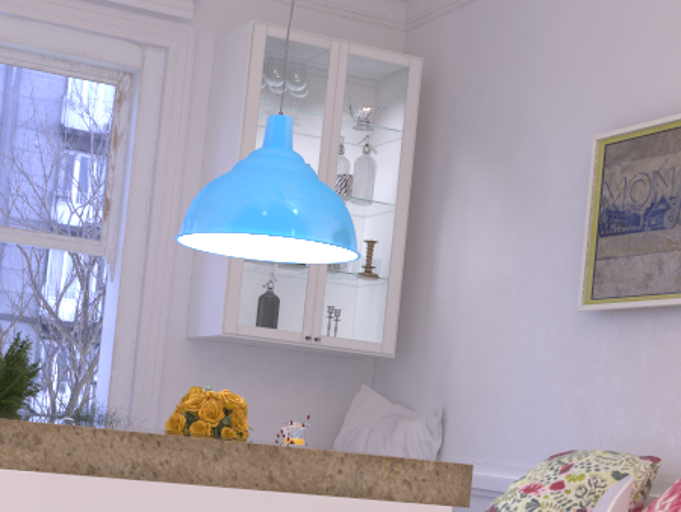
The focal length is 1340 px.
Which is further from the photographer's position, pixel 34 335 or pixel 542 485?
pixel 34 335

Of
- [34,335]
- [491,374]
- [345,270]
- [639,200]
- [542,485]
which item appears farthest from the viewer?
[34,335]

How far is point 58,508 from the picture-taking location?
120cm

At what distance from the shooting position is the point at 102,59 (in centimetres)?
577

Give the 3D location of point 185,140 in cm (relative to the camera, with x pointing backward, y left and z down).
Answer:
(-587, 68, -50)

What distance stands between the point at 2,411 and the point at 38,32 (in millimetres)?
1707

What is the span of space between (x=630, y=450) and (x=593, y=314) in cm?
54

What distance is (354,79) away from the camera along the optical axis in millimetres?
5848

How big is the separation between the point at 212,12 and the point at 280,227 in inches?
94.5

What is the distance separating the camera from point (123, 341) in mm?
5714

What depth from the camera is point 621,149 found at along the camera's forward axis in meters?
4.81

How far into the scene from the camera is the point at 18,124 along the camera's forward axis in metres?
5.69

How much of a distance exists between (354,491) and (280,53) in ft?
14.7

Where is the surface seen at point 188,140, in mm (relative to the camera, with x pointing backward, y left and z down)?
(-5890, 665, -504)

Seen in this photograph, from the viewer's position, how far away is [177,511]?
1.25 m

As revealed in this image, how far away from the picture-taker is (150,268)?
576 cm

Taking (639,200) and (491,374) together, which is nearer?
(639,200)

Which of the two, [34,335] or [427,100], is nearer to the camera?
[427,100]

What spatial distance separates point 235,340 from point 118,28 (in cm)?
142

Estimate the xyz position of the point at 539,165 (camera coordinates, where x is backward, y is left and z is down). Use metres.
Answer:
(-5.34, -0.76, -0.34)

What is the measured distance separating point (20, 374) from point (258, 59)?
5.52 feet

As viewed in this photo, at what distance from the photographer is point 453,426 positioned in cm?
558

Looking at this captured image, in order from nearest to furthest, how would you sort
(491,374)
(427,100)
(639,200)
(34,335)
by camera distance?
(639,200) → (491,374) → (427,100) → (34,335)
